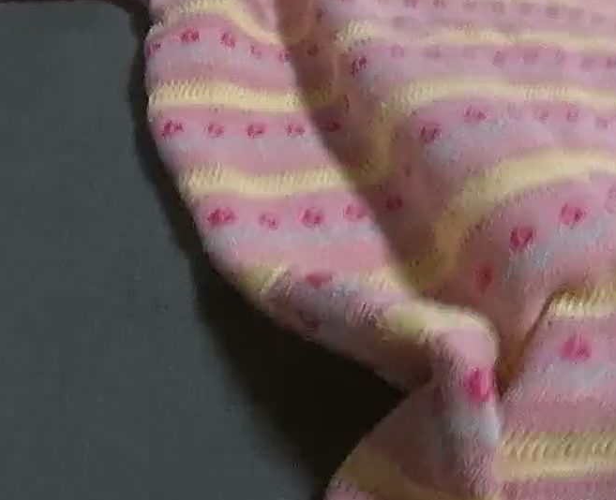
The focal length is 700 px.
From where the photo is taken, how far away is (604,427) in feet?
0.54

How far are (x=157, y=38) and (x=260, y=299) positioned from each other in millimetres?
139

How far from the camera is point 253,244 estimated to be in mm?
204

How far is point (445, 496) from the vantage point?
0.15 metres

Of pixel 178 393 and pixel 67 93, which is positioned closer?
pixel 178 393

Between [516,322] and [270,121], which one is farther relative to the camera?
[270,121]

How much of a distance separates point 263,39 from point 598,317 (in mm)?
188

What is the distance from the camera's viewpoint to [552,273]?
0.19 metres

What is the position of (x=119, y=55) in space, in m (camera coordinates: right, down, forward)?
(-0.076, -0.078, 0.268)

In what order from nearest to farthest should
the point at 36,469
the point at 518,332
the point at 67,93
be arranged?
the point at 36,469, the point at 518,332, the point at 67,93

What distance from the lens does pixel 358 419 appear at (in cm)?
17.3

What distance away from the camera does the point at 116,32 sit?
28.2 cm

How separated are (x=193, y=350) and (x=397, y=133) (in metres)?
0.10

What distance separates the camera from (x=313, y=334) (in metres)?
0.18

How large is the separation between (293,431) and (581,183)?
11.3 centimetres

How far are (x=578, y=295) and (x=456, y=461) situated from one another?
0.209ft

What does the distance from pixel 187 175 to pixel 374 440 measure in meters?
0.10

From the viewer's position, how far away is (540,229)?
193 mm

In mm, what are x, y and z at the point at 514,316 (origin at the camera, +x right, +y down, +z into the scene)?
(56, 18, 188)

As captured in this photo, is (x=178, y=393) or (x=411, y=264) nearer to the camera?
(x=178, y=393)

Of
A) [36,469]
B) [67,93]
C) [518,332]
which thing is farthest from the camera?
[67,93]

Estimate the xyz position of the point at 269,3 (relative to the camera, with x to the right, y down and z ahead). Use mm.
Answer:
(-20, -114, 313)

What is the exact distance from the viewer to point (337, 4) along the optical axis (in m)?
0.29
